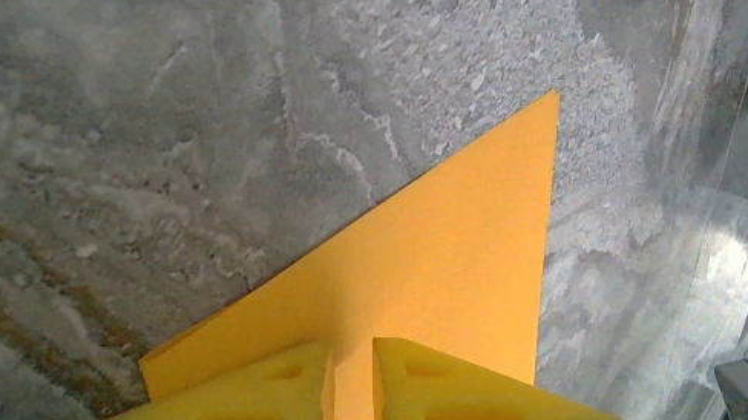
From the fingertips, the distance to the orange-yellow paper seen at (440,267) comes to 2.9 cm.
